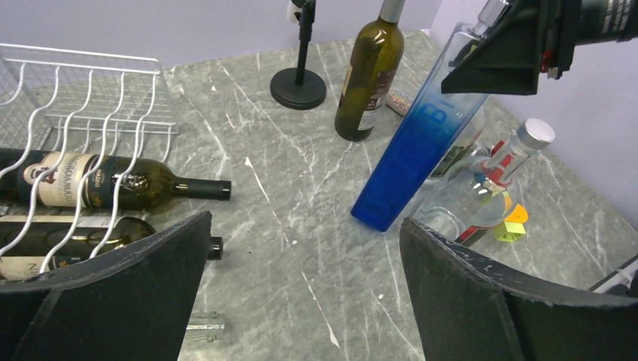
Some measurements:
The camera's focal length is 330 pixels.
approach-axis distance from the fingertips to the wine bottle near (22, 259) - 6.7 centimeters
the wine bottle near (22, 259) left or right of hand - left
